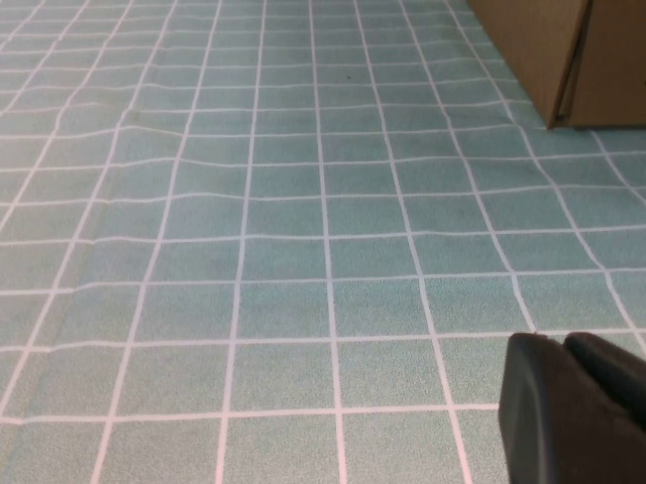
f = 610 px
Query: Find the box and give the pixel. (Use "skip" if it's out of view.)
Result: (535, 49)
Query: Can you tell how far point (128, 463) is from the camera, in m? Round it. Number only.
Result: 0.23
